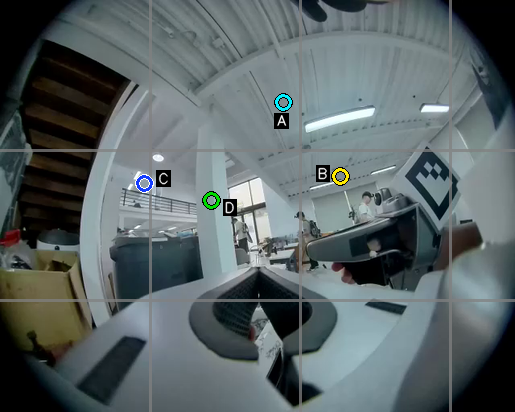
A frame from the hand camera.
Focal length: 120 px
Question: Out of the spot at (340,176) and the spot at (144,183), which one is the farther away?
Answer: The spot at (144,183)

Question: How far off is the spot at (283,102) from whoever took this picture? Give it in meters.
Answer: ~1.33 m

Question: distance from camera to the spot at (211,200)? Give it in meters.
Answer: ~0.98 m

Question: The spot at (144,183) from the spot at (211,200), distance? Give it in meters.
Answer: ~5.98 m

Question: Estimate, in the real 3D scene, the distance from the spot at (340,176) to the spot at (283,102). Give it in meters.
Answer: ~3.44 m

